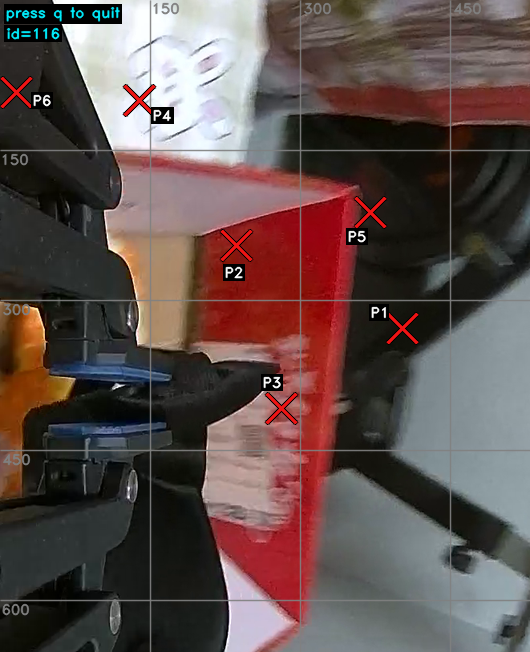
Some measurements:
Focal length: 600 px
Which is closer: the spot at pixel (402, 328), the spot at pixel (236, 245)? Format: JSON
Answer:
{"answer": "spot at pixel (236, 245)"}
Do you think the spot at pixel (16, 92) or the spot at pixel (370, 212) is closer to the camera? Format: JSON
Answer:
{"answer": "spot at pixel (16, 92)"}
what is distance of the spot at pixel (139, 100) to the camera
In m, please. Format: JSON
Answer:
{"answer_m": 0.36}
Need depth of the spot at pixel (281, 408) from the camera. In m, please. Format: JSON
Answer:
{"answer_m": 0.39}
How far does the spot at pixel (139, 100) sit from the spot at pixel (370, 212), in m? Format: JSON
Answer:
{"answer_m": 0.75}
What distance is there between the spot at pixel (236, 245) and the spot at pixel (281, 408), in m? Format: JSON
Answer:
{"answer_m": 0.11}
